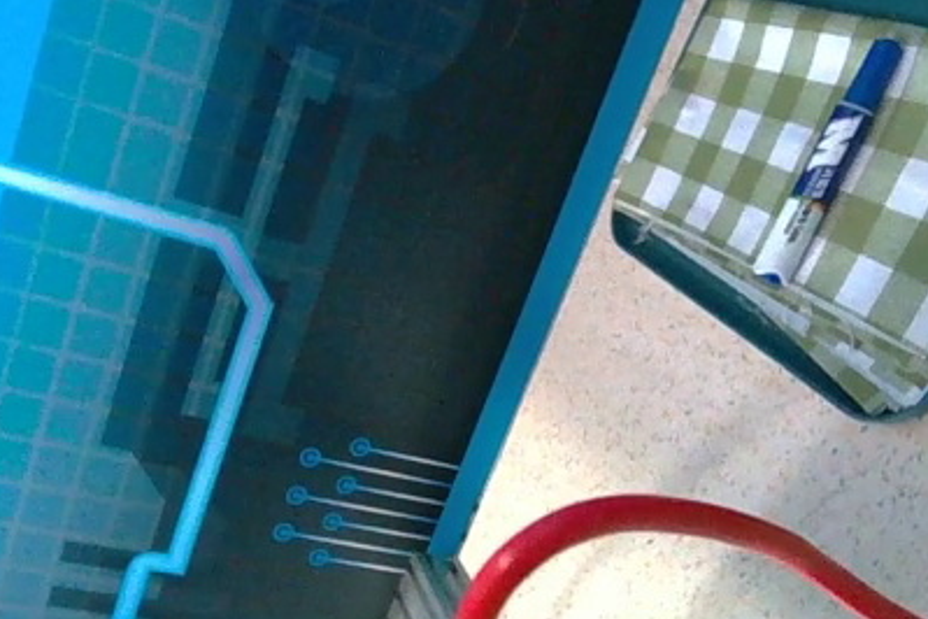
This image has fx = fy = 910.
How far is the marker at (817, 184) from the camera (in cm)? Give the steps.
Physical size: about 13.0 cm
Opposite edges: (767, 281), (893, 39)
Apparent size = sqrt((893 - 767)^2 + (281 - 39)^2) = 273 px
Distance = focal length * physical size / apparent size = 910 * 13.0 / 273 = 43.3 cm
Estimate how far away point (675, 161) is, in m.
0.59
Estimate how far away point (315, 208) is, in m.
0.70
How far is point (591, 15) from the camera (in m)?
0.72
